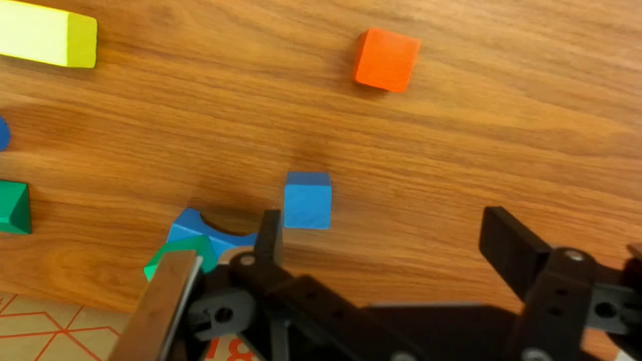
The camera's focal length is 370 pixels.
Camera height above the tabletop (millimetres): 243
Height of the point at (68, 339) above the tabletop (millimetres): 19
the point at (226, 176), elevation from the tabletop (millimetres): 0
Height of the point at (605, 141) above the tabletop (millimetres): 0
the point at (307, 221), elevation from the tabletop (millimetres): 47
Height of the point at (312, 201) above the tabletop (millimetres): 46
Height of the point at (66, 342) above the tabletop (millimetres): 21
